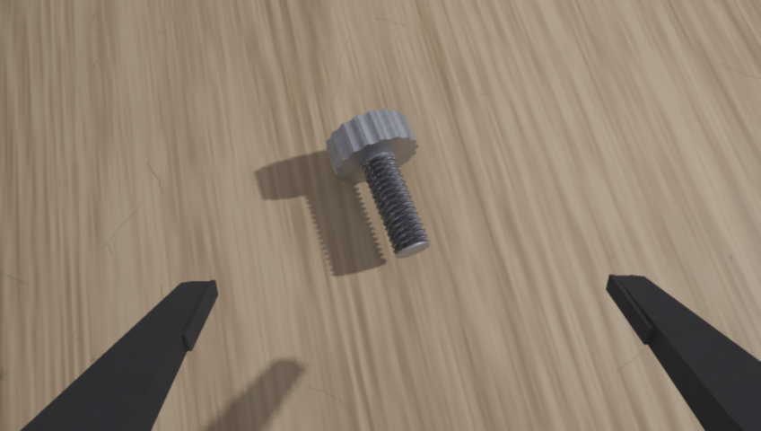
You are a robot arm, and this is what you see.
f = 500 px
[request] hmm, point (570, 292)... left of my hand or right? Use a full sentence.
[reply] From the hand's current position, point (570, 292) is to the right.
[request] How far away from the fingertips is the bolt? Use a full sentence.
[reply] Measured from the fingertips, the bolt is 3.5 inches away.
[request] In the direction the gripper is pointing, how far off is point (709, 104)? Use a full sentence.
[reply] The approach-axis offset between the TCP and point (709, 104) is 4.7 inches.
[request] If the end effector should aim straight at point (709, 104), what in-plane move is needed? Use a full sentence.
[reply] The end effector points straight at point (709, 104) after shifting 5.7 inches right and 0.7 inches up.
